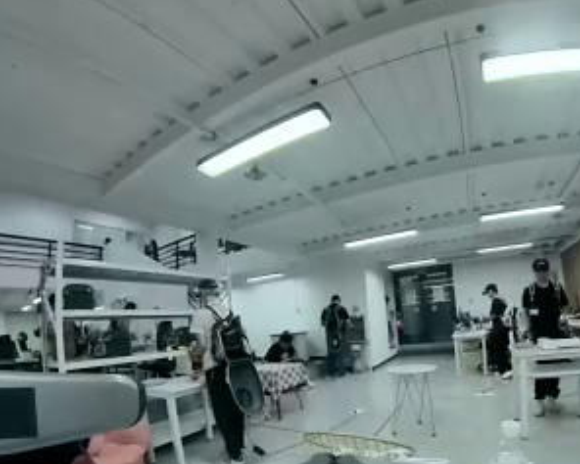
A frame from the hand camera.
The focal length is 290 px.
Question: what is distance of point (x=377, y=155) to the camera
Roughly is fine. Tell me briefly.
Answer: Its depth is about 3.2m.

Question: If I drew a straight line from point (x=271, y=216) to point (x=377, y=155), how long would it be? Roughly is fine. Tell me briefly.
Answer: Approximately 1.8m.

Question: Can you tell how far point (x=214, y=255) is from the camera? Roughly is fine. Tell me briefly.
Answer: Its depth is about 4.5m.

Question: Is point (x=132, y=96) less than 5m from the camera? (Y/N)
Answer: Y

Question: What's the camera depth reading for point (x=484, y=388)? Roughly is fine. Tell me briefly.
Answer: I'd estimate 3.2m.

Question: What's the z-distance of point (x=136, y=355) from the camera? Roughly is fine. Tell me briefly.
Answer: It's 2.5m away.

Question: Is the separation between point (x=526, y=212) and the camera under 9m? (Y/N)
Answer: Y

